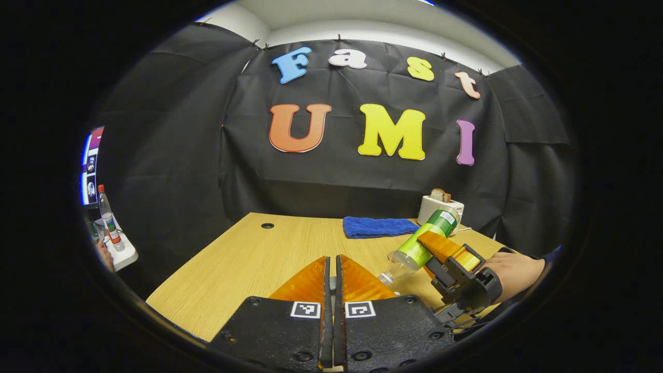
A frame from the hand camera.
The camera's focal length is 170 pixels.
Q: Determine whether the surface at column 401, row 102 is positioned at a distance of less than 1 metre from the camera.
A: Yes
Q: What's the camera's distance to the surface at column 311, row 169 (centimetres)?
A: 72.6 centimetres
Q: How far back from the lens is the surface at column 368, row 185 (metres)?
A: 0.712 metres
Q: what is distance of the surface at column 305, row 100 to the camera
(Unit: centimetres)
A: 71.7 centimetres
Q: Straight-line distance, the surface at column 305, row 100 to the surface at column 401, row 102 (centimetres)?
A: 48.8 centimetres
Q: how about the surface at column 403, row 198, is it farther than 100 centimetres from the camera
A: No
